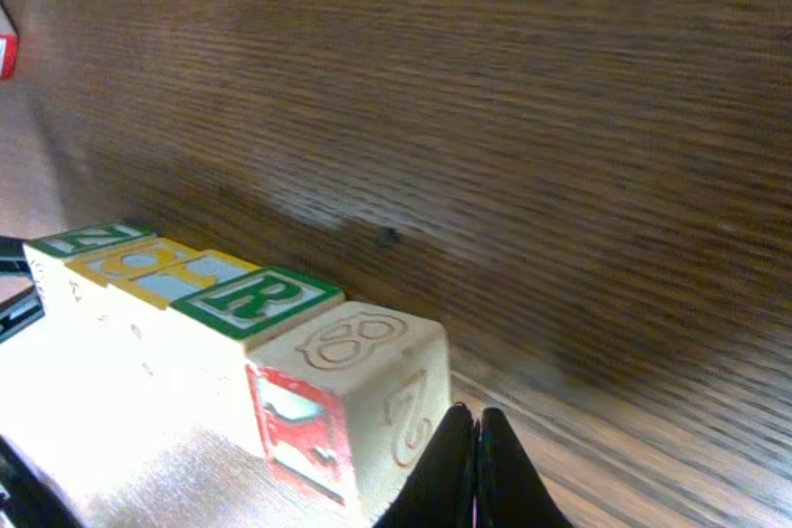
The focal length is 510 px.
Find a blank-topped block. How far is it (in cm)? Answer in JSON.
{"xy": [350, 375], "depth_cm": 9.2}
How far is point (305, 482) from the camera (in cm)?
10.2
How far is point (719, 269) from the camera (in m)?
0.075
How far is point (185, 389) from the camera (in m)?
0.121
